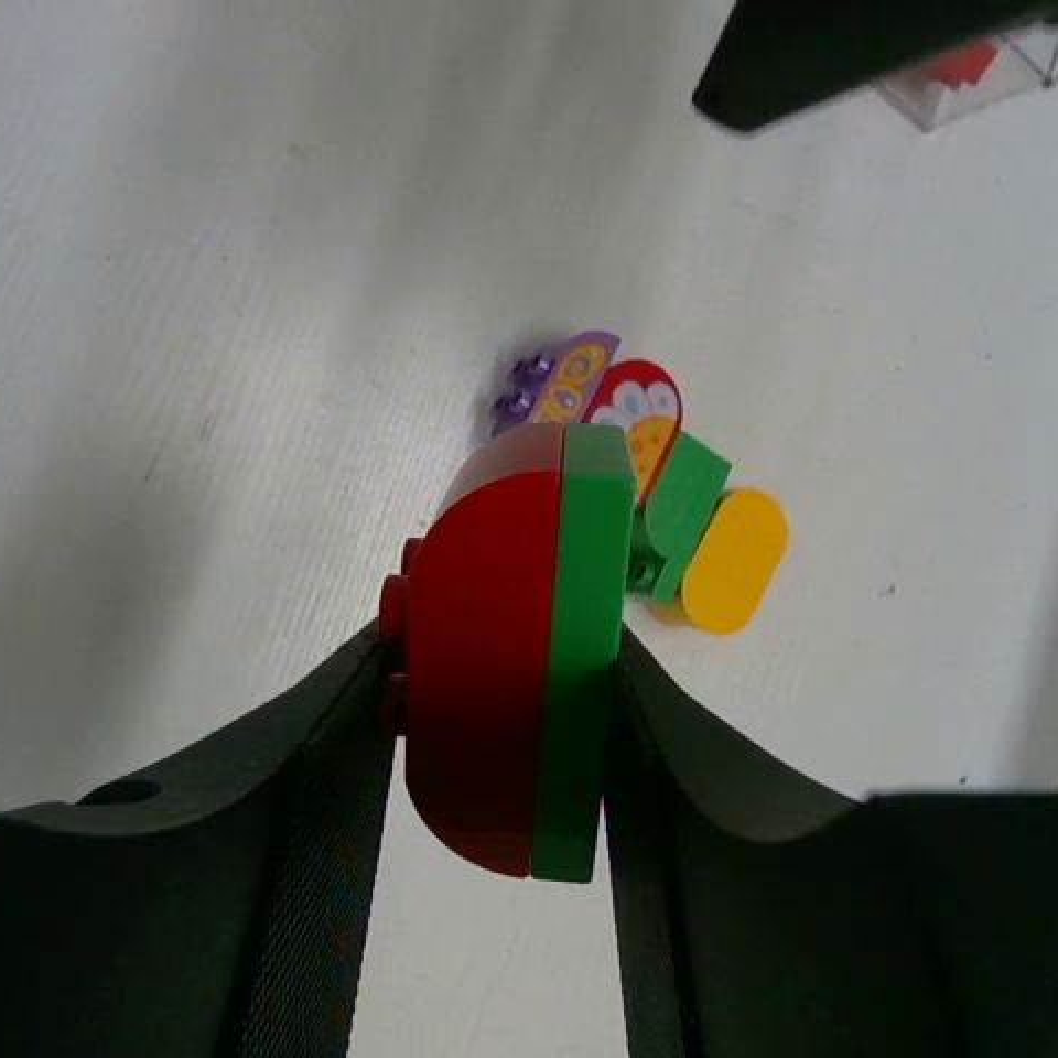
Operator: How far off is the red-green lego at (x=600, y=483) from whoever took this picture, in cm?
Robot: 11
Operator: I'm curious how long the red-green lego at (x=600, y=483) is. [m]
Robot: 0.07
